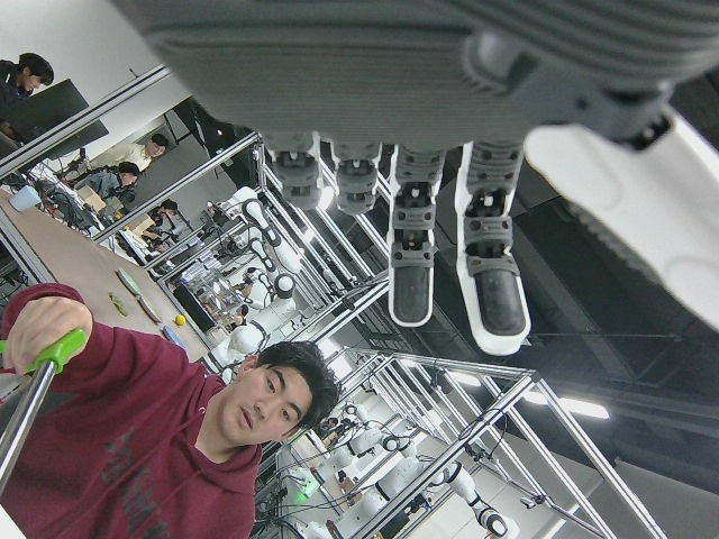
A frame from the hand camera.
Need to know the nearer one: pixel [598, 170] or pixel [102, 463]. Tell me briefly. That's pixel [598, 170].
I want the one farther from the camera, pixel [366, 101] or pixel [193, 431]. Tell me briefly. The more distant is pixel [193, 431].
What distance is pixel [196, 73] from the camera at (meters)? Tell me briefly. Roughly 0.097 m.
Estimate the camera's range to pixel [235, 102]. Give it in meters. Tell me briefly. Its depth is about 0.106 m.
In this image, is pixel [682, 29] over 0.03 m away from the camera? yes
